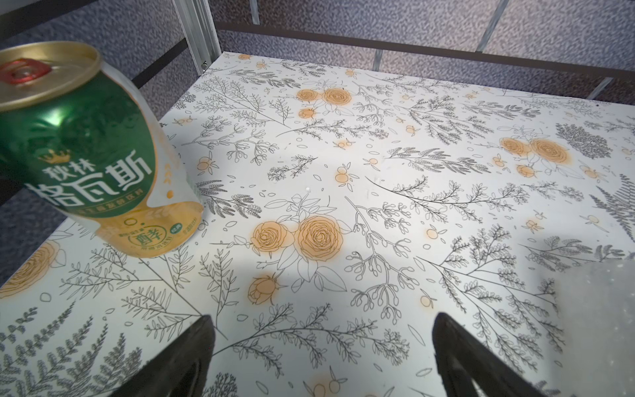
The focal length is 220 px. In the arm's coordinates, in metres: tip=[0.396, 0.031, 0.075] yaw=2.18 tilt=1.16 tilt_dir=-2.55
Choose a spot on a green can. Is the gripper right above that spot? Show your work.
Green can: at (86, 144)
Where the gripper would land: (316, 345)
Offset right in the image ≈ -0.103 m
Offset up in the image ≈ 0.056 m
Image right, in the arm's axes = (cos(yaw), sin(yaw)) = (cos(2.18), sin(2.18)) = (-0.572, 0.820)
Image up, in the arm's axes = (-sin(yaw), cos(yaw)) = (-0.820, -0.572)
Move = offset right × image right + offset up × image up = -0.103 × (-0.572, 0.820) + 0.056 × (-0.820, -0.572) = (0.013, -0.116) m
New position = tip + move = (0.396, 0.031) + (0.013, -0.116) = (0.409, -0.085) m
Length of the move = √(0.013² + (-0.116)²) = 0.117 m
Lined up (within 0.02 m)? 0.117 ≥ 0.02, so no
